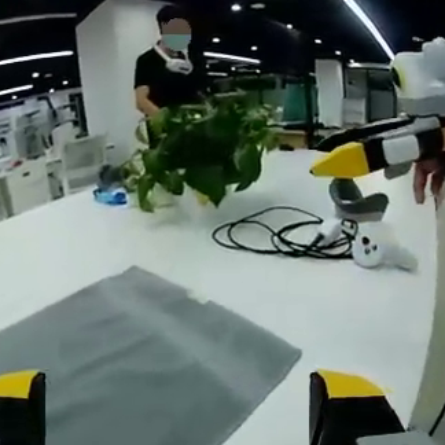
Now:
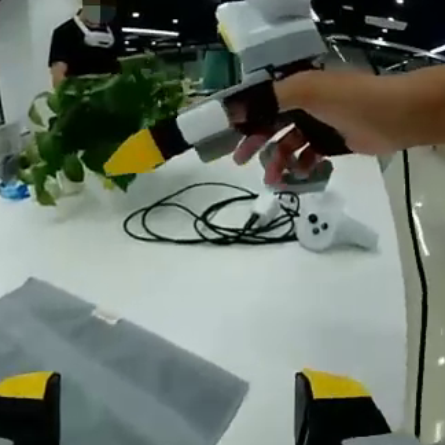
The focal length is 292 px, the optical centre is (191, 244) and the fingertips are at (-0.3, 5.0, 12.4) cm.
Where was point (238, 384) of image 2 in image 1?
[294, 350]
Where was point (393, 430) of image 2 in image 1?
[406, 429]
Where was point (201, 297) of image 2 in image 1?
[272, 291]
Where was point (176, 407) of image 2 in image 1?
[246, 361]
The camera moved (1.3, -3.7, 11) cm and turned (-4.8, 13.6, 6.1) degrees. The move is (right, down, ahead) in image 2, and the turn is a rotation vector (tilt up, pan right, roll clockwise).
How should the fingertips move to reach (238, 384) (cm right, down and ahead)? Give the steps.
Match in image 1: (294, 350)
Lens distortion: large, but it has little effect on this depth
Corrected for the turn = (294, 350) rotated by (4.8, -13.6, -6.1) degrees = (228, 311)
Shift in y = 311 − 384 = -73 px
Pixels from centre = 311 − 244 = 67 px
Depth = (focal length × move down − pixels from centre × move ahead) ÷ shift = (292 × (-3.7) − 67 × 11) ÷ (-73) = (-1080.4 − 737) ÷ (-73) = -1817.4 ÷ (-73) = 24.9 cm
Right of the camera ≈ 4.4 cm
Down from the camera ≈ 13.1 cm
Offset = (right, down, depth) − fingertips = (4.4, 13.1, 24.9) − (-0.3, 5.0, 12.4) = (4.7, 8.1, 12.5) cm
Between the fingers? no
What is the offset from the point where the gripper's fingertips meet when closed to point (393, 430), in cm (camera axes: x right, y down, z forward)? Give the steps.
Match in image 1: (406, 429)
Lens distortion: too large to triangulate
Depth by eye ≈ 17.2 cm
Right of the camera ≈ 18.0 cm
Down from the camera ≈ 16.5 cm
Offset = (right, down, depth) − fingertips = (18.0, 16.5, 17.2) − (-0.3, 5.0, 12.4) = (18.3, 11.5, 4.8) cm
Between the fingers? no
